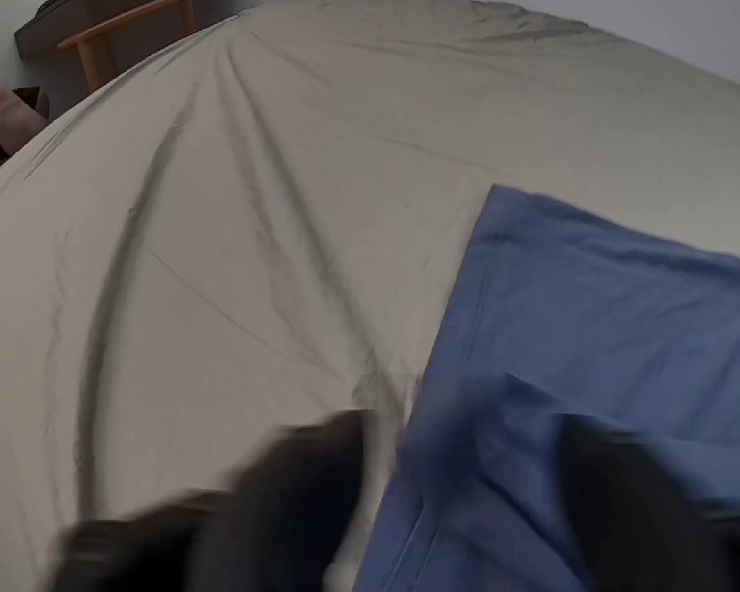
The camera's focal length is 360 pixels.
depth of the surface at (639,327)
Answer in centimetres. Digits only.

17.3

I want to know how far the surface at (482,186) is from the camera. Answer in centimetres. Digits only.

26.0

Depth reading at the surface at (172,231)? Answer in centimetres. Digits only.

25.7

What's the camera's distance to the surface at (501,534)? Answer in centimetres. Digits only.

12.6

